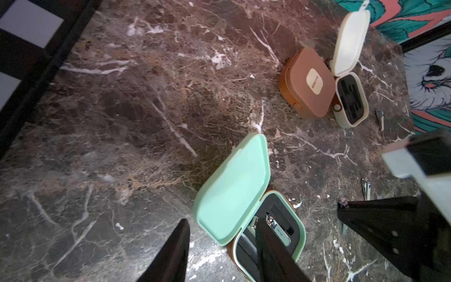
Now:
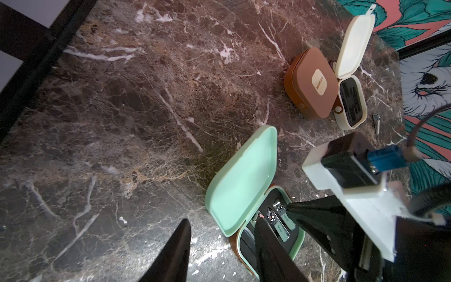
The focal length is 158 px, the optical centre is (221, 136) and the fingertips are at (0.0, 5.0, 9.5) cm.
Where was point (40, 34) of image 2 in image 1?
[36, 54]
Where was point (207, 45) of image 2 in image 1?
[198, 53]
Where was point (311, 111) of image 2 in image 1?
[308, 111]
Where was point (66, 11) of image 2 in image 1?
[61, 31]
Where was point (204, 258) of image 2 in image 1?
[202, 262]
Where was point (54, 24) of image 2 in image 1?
[50, 44]
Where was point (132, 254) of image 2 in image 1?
[129, 260]
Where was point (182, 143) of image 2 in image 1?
[176, 149]
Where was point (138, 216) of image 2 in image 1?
[135, 222]
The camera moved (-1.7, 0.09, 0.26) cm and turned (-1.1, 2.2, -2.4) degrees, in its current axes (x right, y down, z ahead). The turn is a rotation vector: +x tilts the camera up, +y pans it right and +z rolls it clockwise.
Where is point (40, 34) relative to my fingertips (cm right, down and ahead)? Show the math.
Match in image 1: (36, 54)
Lens distortion: small
Without the rotation = (36, 54) rotated by (1.1, -2.2, 2.4) degrees = (23, 38)
Disparity in x = 23 - 40 = -17 px
Pixels from centre = 23 - 221 = -198 px
Depth = (focal length * move right - pixels from centre * move ahead) / disparity = (158 * (-1.7) - (-198) * 0.26) / (-17) = (-268.6 - (-51.48)) / (-17) = -217.12 / (-17) = 12.8 cm
Right of the camera ≈ -14.7 cm
Down from the camera ≈ -7.8 cm
From the fingertips = (right, down, depth) - fingertips = (-14.7, -7.8, 12.8) - (0.0, 5.0, 9.5) = (-14.7, -12.8, 3.3) cm
If I closed now, would that point be between the fingertips? no
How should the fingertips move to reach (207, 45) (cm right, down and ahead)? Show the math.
Match in image 1: (198, 53)
Lens distortion: small
Without the rotation = (198, 53) rotated by (1.1, -2.2, 2.4) degrees = (195, 48)
Disparity in x = 195 - 207 = -12 px
Pixels from centre = 195 - 221 = -26 px
Depth = (focal length * move right - pixels from centre * move ahead) / disparity = (158 * (-1.7) - (-26) * 0.26) / (-12) = (-268.6 - (-6.76)) / (-12) = -261.84 / (-12) = 21.8 cm
Right of the camera ≈ -1.9 cm
Down from the camera ≈ -11.7 cm
From the fingertips = (right, down, depth) - fingertips = (-1.9, -11.7, 21.8) - (0.0, 5.0, 9.5) = (-1.9, -16.7, 12.3) cm
If I closed now, would that point be between the fingertips? no
